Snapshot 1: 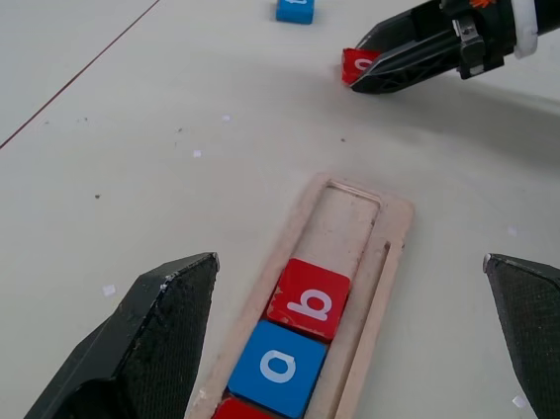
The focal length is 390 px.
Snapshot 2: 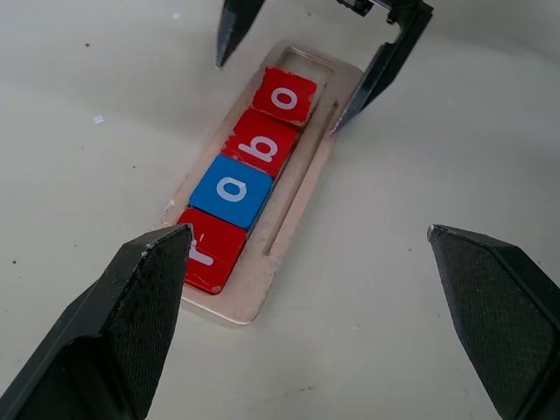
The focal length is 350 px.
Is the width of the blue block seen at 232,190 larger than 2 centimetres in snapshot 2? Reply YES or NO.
YES
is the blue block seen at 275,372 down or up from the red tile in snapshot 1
down
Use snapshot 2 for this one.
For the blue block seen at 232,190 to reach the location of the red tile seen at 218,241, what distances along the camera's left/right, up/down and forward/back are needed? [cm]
left 0.5 centimetres, down 2.3 centimetres, back 1.0 centimetres
